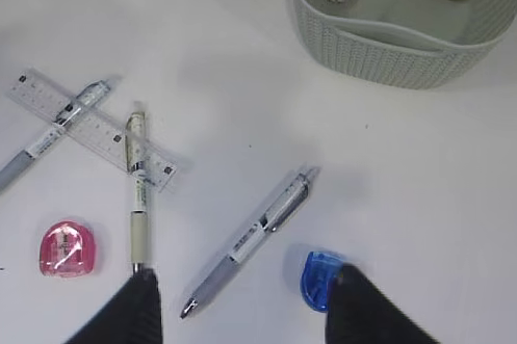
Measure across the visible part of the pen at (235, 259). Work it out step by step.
True span ≈ 15.2 cm
Opposite edges: (182, 318), (318, 169)
Apparent span = sqrt((318 - 182)^2 + (318 - 169)^2) = 202 px
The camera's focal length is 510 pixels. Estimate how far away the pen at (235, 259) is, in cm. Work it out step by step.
Depth = focal length * true span / apparent span = 510 * 15.2 / 202 = 38.4 cm
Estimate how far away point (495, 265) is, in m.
0.37
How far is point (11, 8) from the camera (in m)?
0.46
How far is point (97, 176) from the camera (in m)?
0.41
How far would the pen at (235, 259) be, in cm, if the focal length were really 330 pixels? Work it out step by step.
Depth = focal length * true span / apparent span = 330 * 15.2 / 202 = 24.8 cm
